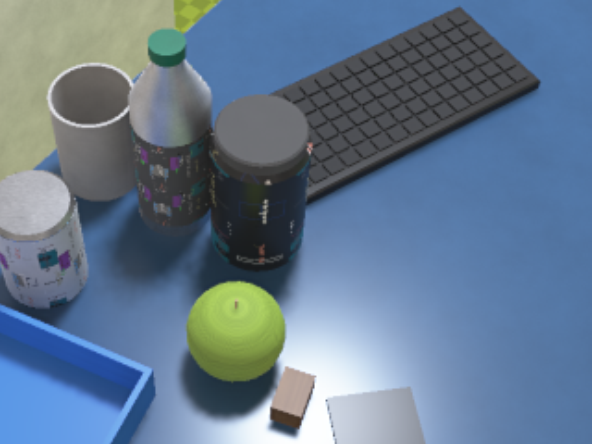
How far back from the lens is the mug at column 95, row 147?
A: 94.0 centimeters
B: 156.1 centimeters
C: 259.3 centimeters
D: 430.6 centimeters
A

Depth of the keyboard at column 402, row 97 from the viewer?
A: 53.6 centimeters
B: 216.9 centimeters
C: 436.3 centimeters
D: 107.9 centimeters
D

Estimate how far from the lens the jar at column 259, row 182 is.
A: 85.7 centimeters
B: 35.4 centimeters
C: 133.2 centimeters
D: 55.1 centimeters
A

Measure the straight-line distance from the keyboard at column 402, row 97 to the jar at column 259, row 182.
A: 27.6 centimeters
B: 12.7 centimeters
A

I need to know: is the spot at column 158, row 39 nearer the camera than the spot at column 98, row 178 is?
A: Yes
B: No
A

what is distance between the mug at column 95, row 147 and the spot at column 45, row 76
A: 15.6 centimeters
B: 32.7 centimeters
C: 7.5 centimeters
D: 68.4 centimeters
D

Does the spot at column 45, row 76 or the spot at column 467, row 15 sit farther from the camera?
A: the spot at column 467, row 15
B: the spot at column 45, row 76
B

Determine whether the spot at column 468, row 73 is positioned at a distance of less than 50 centimeters from the camera.
A: No
B: Yes
A

